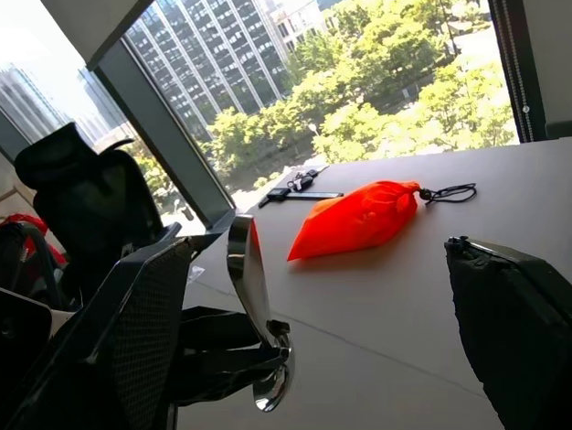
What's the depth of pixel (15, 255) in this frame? 157 millimetres
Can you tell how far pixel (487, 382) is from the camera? 81 millimetres
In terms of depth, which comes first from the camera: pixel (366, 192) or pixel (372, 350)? pixel (372, 350)
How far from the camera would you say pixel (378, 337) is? 370 millimetres
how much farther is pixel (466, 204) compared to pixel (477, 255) 394 millimetres
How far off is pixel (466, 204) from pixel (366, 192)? 129 millimetres
